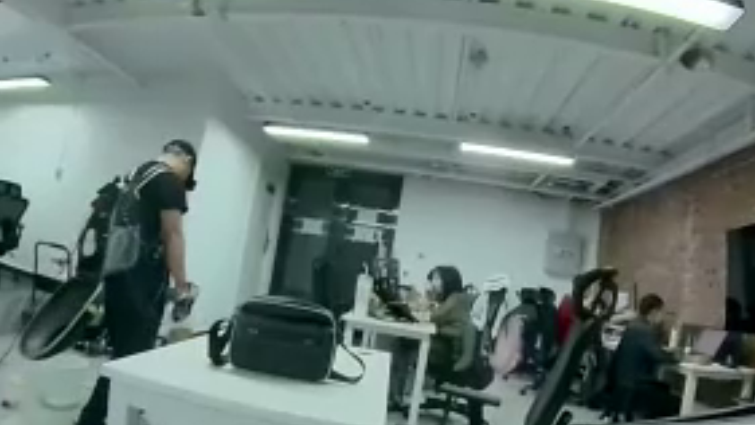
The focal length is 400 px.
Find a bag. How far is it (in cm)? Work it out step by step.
Pixel: (280, 340)
Edge pixels: (210, 338), (337, 338)
Span in the image = 337 − 210 = 127 px
True span ≈ 30.8 cm
Depth = focal length × true span ÷ span in the image = 400 × 30.8 ÷ 127 = 97.0 cm
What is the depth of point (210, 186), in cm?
408.1
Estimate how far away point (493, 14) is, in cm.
234.3
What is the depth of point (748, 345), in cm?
227.7
